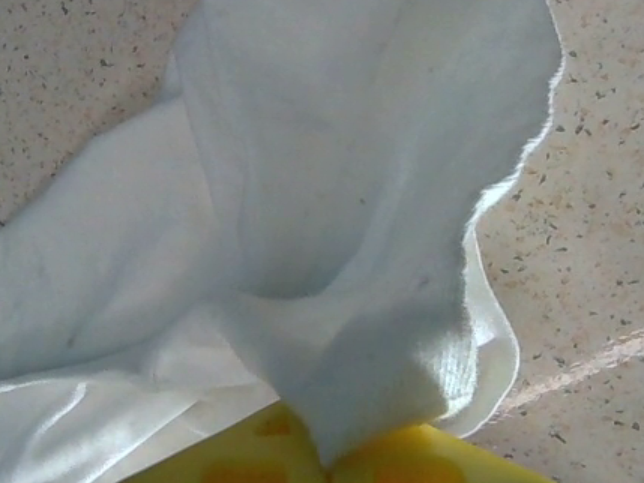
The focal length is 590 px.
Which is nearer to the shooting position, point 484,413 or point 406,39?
point 406,39

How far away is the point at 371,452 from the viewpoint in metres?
0.07

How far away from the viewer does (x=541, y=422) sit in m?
0.22

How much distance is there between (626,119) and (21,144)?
271 millimetres

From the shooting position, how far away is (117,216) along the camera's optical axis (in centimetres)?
27.3

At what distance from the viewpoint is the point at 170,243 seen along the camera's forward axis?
0.865ft

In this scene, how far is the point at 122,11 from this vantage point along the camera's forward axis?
0.25 meters

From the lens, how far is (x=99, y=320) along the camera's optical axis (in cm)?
29.4

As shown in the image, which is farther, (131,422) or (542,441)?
(131,422)

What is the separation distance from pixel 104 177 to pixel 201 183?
0.180 ft

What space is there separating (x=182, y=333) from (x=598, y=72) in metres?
0.19

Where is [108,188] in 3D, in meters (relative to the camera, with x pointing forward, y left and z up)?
(0.270, 0.098, 0.025)

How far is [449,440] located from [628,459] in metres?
0.17

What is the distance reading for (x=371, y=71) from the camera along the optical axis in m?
0.20

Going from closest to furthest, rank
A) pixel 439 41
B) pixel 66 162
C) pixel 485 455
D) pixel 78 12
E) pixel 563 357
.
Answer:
pixel 485 455, pixel 439 41, pixel 563 357, pixel 78 12, pixel 66 162

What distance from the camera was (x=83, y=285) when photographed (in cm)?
29.4

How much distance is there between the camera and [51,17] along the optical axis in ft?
0.86

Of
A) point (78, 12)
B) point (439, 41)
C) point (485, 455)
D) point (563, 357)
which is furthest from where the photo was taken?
point (78, 12)

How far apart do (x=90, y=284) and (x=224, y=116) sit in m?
0.12

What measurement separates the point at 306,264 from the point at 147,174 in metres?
0.09

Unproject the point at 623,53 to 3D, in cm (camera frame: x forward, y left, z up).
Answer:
(17.7, -9.3, 5.8)

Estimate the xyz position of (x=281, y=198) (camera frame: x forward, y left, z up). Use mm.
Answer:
(227, 16, 17)

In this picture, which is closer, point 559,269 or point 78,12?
point 559,269
